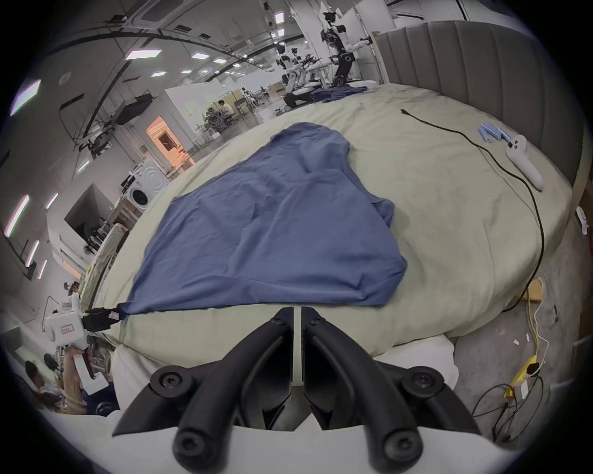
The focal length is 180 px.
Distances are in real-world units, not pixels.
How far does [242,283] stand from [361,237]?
5.98 inches

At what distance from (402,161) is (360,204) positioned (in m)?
0.14

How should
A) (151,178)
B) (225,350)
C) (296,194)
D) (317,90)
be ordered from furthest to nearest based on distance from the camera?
(151,178), (317,90), (296,194), (225,350)

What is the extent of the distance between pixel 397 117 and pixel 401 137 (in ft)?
0.49

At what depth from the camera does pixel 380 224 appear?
0.593 ft

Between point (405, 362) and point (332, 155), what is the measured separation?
328mm

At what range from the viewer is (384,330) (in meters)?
0.13

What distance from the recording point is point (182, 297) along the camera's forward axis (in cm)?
23.9

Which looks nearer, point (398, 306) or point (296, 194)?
point (398, 306)

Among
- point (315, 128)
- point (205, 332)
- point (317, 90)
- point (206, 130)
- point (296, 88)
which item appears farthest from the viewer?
point (206, 130)

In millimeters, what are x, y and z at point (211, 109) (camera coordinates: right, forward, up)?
(-3176, 4942, 4821)

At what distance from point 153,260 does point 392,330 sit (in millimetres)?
535

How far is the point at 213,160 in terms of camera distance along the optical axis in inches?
30.11

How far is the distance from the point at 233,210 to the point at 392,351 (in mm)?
342

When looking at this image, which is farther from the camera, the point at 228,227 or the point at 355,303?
the point at 228,227

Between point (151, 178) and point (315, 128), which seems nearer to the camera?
point (315, 128)

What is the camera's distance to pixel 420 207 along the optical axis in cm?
18.1

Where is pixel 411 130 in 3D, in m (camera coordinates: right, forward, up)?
(0.263, 0.295, 0.245)

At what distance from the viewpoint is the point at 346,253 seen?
181 mm

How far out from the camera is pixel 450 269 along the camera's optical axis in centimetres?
12.6

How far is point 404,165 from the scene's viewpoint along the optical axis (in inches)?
9.30

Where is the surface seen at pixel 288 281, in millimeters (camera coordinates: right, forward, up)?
(-9, 190, -49)

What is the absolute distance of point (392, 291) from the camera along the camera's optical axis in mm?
141
